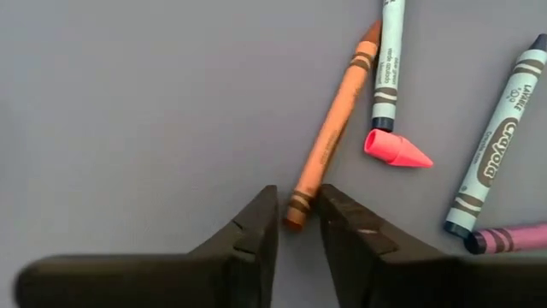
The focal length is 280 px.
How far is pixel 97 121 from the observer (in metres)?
0.117

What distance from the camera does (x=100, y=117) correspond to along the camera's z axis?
0.386 feet

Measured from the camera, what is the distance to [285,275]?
0.353ft

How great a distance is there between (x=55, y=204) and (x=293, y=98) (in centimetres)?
10.8

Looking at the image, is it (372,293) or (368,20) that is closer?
(372,293)

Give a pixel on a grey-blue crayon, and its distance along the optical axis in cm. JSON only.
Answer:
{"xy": [389, 63], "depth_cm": 10.9}

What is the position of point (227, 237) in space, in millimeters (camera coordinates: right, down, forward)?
(-10, 20, 65)

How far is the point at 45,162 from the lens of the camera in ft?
0.381

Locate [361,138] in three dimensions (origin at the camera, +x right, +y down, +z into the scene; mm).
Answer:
(36, -6, 113)

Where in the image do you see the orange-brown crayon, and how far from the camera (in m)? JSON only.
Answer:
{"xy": [332, 128], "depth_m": 0.107}

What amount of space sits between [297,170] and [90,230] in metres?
0.088

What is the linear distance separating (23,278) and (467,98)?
0.143 m

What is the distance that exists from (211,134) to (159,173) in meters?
0.027

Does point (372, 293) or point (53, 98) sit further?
point (53, 98)

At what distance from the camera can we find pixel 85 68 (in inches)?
4.75

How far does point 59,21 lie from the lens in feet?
0.406

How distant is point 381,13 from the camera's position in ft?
0.390

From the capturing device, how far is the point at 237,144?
0.114 metres
